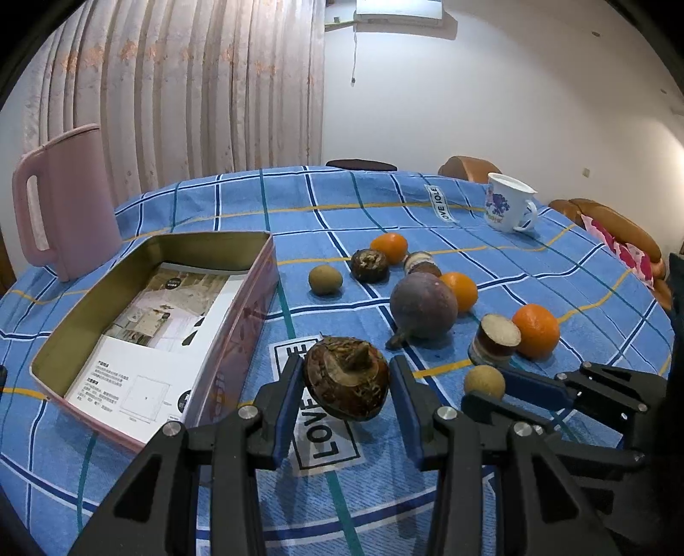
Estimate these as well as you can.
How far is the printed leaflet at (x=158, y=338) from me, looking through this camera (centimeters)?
16.6cm
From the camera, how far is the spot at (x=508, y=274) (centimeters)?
27.3cm
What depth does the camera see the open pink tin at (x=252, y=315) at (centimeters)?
16.8cm
